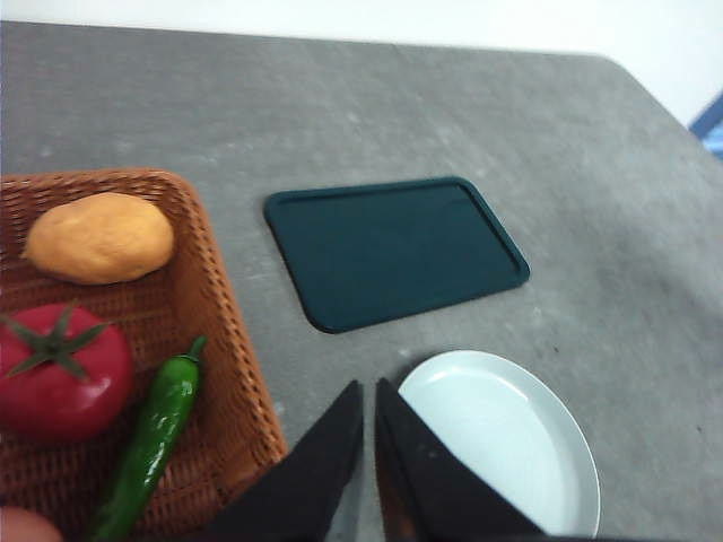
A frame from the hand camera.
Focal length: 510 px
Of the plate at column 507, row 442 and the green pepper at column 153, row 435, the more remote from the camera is the plate.
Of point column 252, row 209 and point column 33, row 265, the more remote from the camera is point column 252, row 209.
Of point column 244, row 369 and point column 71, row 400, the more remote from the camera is point column 244, row 369.
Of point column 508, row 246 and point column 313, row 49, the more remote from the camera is point column 313, row 49.
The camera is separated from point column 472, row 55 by 85.3 cm.
